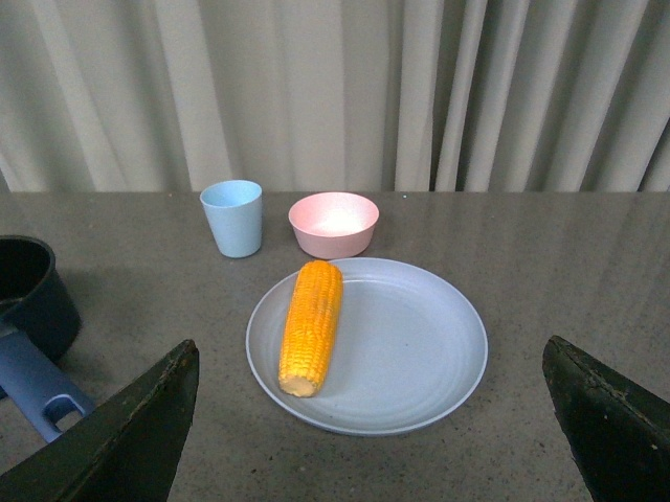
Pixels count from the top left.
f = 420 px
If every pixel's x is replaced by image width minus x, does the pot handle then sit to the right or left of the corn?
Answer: right
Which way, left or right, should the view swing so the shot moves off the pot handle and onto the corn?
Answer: right
